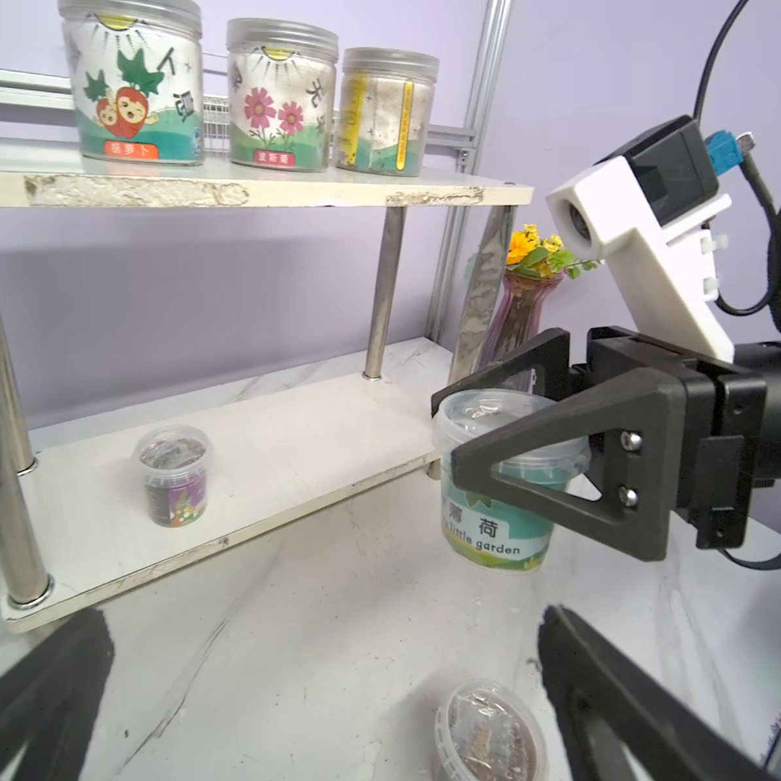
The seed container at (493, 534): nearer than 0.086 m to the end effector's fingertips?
no
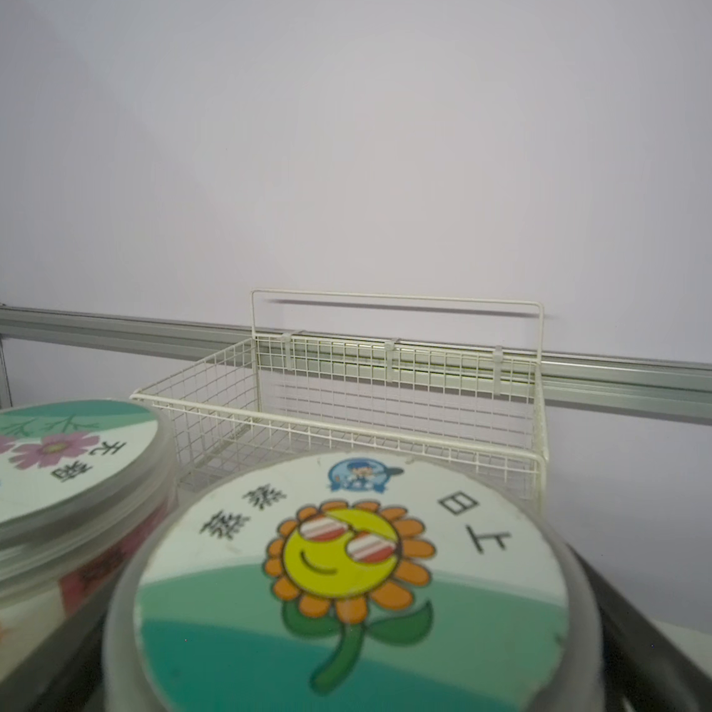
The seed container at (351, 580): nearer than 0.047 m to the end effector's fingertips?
yes
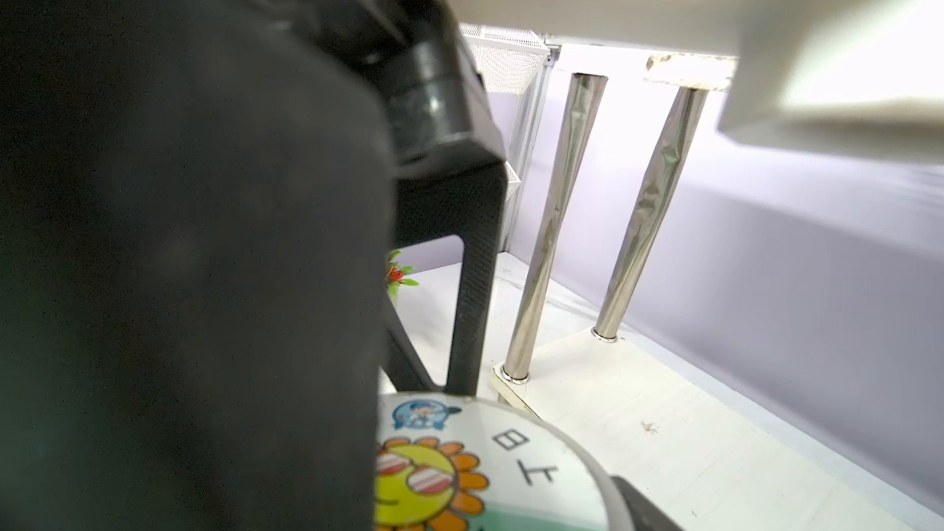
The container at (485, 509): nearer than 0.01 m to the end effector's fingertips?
no
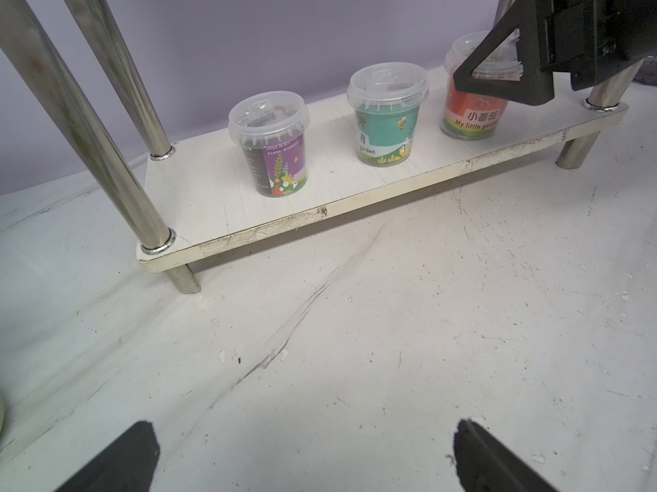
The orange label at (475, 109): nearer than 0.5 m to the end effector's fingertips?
yes
